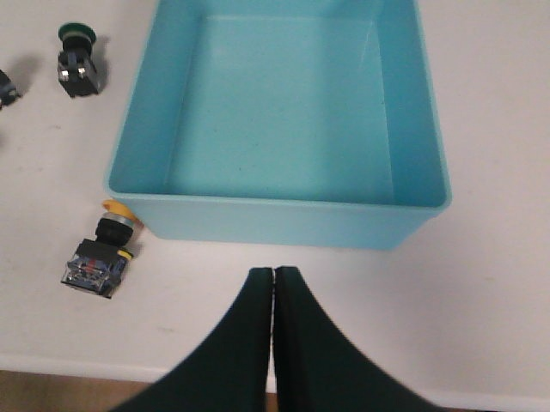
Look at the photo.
Q1. I'd like to know which is nearer the camera: the spot at 64,259 or the spot at 126,45. Reply in plain English.
A1. The nearer one is the spot at 64,259.

Q2. Taking depth into account, what's the distance between the spot at 64,259 and the spot at 430,108? Reply in plain English.
A2. Roughly 33.0cm in a straight line.

Q3. What depth would a depth sensor at the camera report for the spot at 430,108? Reply in plain English.
A3. 32.5cm from the camera.

Q4. How much distance separates the camera from the spot at 505,244? Reply in plain English.
A4. Close to 38.3cm.

